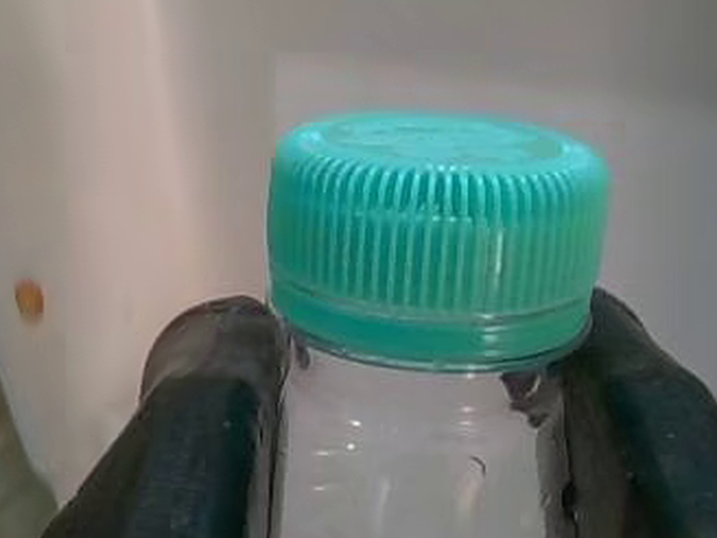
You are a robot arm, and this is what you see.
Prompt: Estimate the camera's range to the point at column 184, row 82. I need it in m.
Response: 0.271 m

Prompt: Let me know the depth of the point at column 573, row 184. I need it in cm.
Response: 7.4 cm

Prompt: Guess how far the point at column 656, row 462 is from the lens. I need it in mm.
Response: 66 mm

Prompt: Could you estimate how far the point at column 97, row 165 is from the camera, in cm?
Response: 26.7 cm

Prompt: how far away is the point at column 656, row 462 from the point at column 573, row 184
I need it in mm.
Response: 23 mm

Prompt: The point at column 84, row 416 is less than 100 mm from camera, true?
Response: no

